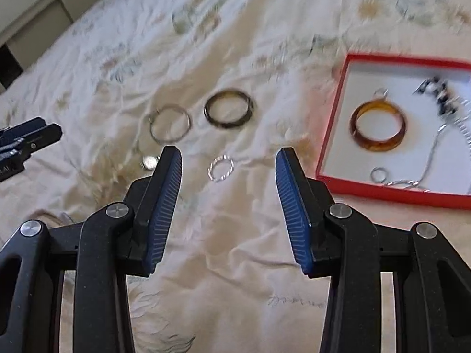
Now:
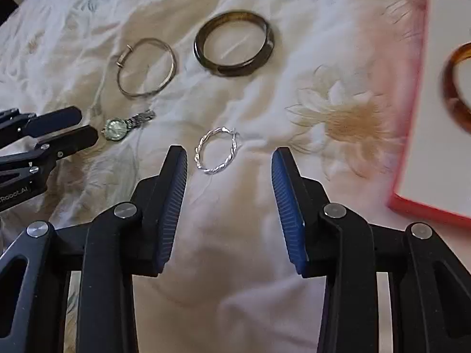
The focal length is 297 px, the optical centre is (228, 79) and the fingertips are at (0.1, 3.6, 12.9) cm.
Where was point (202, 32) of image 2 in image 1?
[208, 102]
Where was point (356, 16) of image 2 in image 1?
[301, 91]
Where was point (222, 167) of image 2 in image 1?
[225, 177]
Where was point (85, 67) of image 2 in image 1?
[123, 122]
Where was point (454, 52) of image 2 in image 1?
[359, 107]
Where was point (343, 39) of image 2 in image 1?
[293, 104]
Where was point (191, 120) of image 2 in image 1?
[204, 153]
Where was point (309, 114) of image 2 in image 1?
[273, 146]
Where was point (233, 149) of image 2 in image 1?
[231, 167]
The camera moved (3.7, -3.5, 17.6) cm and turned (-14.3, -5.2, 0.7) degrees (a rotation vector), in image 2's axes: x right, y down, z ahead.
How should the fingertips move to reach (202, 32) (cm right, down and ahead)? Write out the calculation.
In image 1: (208, 102)
Lens distortion: small
With the camera's turn undone = (208, 102) rotated by (14.3, 5.2, -0.7) degrees = (235, 27)
Disparity in x = 235 - 202 = 33 px
Pixels from centre = 235 - 228 = 7 px
Depth = (focal length * move right - pixels from centre * move ahead) / disparity = (297 * 3.7 - 7 * 17.6) / 33 = (1098.9 - 123.2) / 33 = 975.7 / 33 = 29.6 cm
Right of the camera = (x - centre x) * depth / focal length = (202 - 228) * 29.6 / 297 = -2.6 cm
Down from the camera = (y - centre y) * depth / focal length = (32 - 79) * 29.6 / 297 = -4.7 cm
From the fingertips = (right, down, depth) - fingertips = (-2.6, -4.7, 29.6) - (0.1, 3.6, 12.9) = (-2.7, -8.3, 16.7) cm
Is that point where the fingertips would close? no
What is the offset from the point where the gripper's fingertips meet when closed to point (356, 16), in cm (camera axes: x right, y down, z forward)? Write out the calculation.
In image 1: (301, 91)
Lens distortion: too large to triangulate
Depth ~ 23.1 cm
Right of the camera ~ 10.9 cm
Down from the camera ~ -5.4 cm
From the fingertips = (right, down, depth) - fingertips = (10.9, -5.4, 23.1) - (0.1, 3.6, 12.9) = (10.8, -9.0, 10.2) cm
Is that point where the fingertips would close? no
